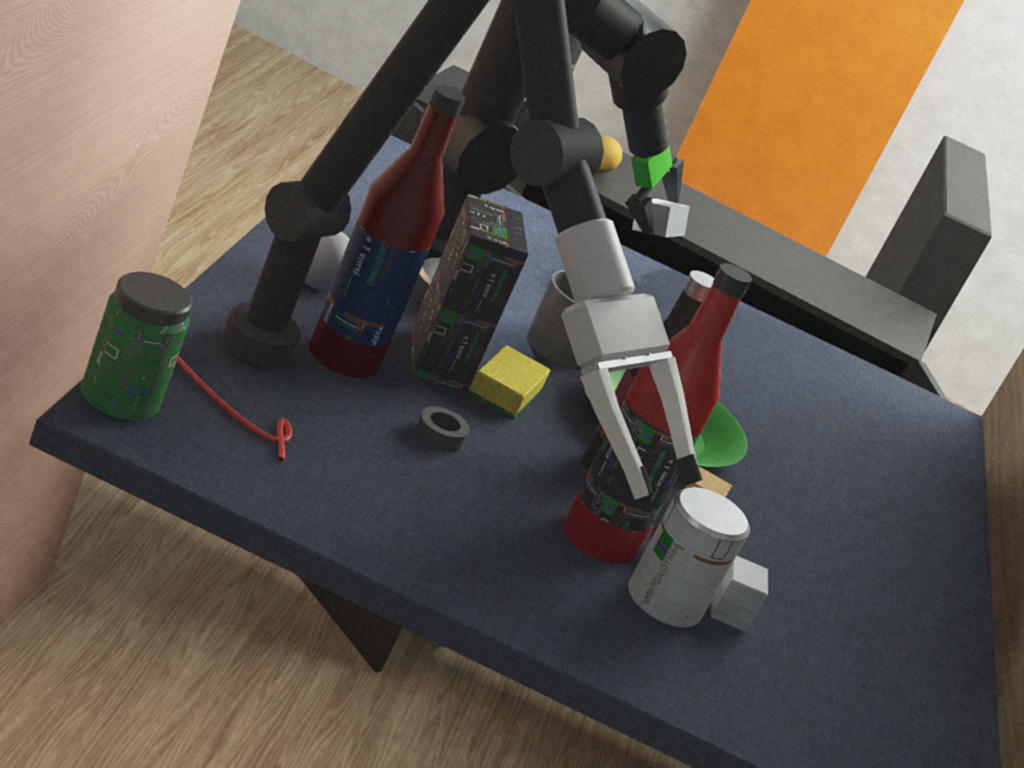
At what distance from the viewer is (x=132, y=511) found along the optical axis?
115.39 inches

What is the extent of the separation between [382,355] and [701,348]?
1.179ft

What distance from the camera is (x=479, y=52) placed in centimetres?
190.8

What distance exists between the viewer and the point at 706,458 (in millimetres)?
1839

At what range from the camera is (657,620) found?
1549mm

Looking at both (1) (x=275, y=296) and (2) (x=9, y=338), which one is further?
(2) (x=9, y=338)

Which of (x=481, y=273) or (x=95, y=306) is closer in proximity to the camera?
(x=481, y=273)

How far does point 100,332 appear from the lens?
4.817 feet

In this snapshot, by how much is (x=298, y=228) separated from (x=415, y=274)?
0.143 metres

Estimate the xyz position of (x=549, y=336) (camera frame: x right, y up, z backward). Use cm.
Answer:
(4.1, 5.3, -190.2)

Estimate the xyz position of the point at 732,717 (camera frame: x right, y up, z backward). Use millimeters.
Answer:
(189, -286, -1475)

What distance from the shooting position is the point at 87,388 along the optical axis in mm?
1487

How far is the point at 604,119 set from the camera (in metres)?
4.811

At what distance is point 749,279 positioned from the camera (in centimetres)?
149.8

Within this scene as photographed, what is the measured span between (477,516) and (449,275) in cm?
27.3

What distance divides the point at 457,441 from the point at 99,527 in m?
1.372
